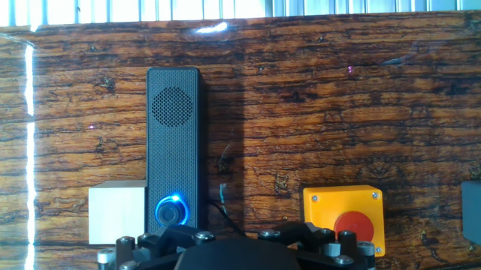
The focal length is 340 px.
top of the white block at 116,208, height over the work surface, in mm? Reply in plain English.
It reaches 59 millimetres.
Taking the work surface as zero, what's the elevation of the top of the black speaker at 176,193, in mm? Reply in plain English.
Its top is 67 millimetres up.
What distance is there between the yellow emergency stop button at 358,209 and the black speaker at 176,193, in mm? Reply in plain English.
approx 197 millimetres
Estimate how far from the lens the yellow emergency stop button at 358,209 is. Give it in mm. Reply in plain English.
The depth is 365 millimetres.
